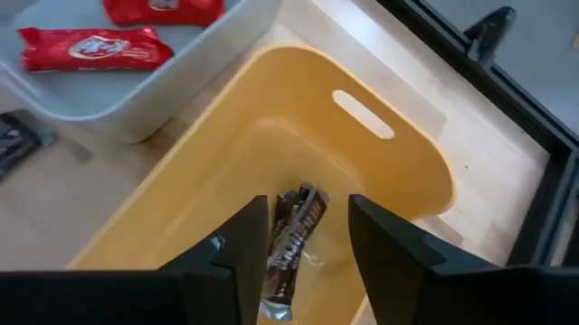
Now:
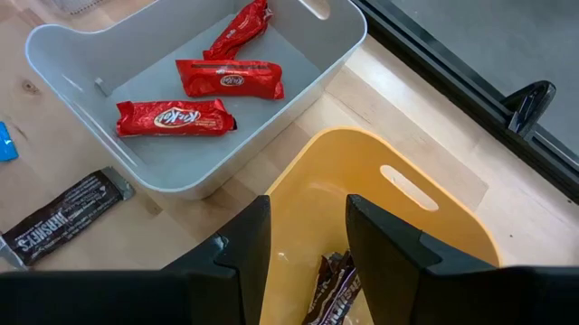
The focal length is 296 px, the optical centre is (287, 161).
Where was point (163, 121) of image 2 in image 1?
[81, 51]
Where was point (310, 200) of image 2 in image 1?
[262, 138]
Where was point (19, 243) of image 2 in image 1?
out of view
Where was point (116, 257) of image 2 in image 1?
[42, 210]
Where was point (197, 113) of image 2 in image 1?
[126, 42]
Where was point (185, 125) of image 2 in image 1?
[110, 56]
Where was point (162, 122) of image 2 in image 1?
[80, 52]
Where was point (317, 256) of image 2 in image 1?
[273, 197]
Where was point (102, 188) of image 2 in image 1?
[12, 133]
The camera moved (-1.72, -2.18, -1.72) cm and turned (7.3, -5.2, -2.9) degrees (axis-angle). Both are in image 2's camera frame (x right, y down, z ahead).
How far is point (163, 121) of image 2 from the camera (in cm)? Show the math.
In image 1: (81, 51)
Lens distortion: small
Corrected for the turn = (81, 51) rotated by (-7.3, 5.2, 2.9) degrees = (130, 88)
Parallax in x = 130 - 163 = -33 px
Pixels from centre = 130 - 287 = -157 px
Depth = (focal length * move right - pixels from centre * move ahead) / parallax = (296 * (-1.72) - (-157) * (-1.72)) / (-33) = (-509.12 - 270.04) / (-33) = -779.16 / (-33) = 23.6 cm
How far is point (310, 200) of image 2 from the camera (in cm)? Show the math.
In image 1: (262, 138)
Lens distortion: small
Corrected for the turn = (262, 138) rotated by (-7.3, 5.2, 2.9) degrees = (289, 175)
Parallax in y = 175 - 200 = -25 px
Pixels from centre = 175 - 161 = 14 px
Depth = (focal length * move down - pixels from centre * move ahead) / parallax = (296 * (-2.18) - 14 * (-1.72)) / (-25) = (-645.28 - (-24.08)) / (-25) = -621.2 / (-25) = 24.8 cm
